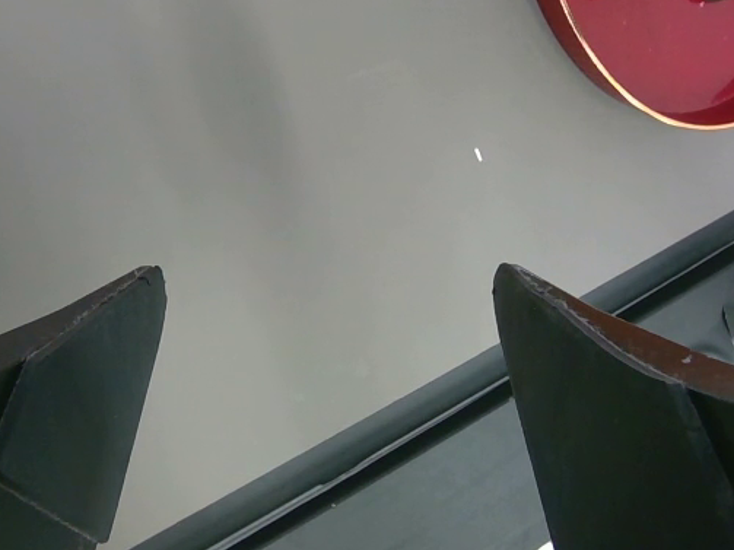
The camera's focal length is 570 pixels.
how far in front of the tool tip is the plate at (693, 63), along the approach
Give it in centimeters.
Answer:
23.7
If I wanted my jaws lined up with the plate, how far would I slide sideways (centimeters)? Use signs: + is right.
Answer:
24.4
